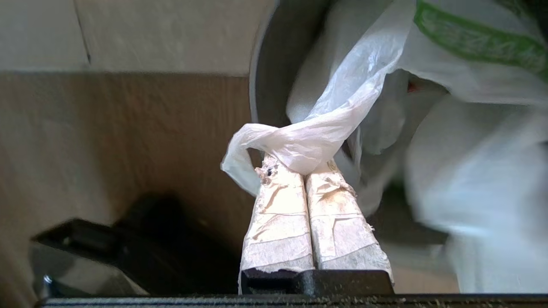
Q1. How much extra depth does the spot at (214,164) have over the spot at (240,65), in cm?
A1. 10.9 centimeters.

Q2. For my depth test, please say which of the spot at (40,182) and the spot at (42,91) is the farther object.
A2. The spot at (40,182) is deeper.

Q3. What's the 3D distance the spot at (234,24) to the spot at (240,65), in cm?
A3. Straight line: 7.2 centimeters.

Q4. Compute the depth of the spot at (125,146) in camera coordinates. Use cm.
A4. Its depth is about 72.8 centimeters.

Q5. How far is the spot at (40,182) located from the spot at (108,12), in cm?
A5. ~68.3 centimeters

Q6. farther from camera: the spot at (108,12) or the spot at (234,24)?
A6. The spot at (108,12).

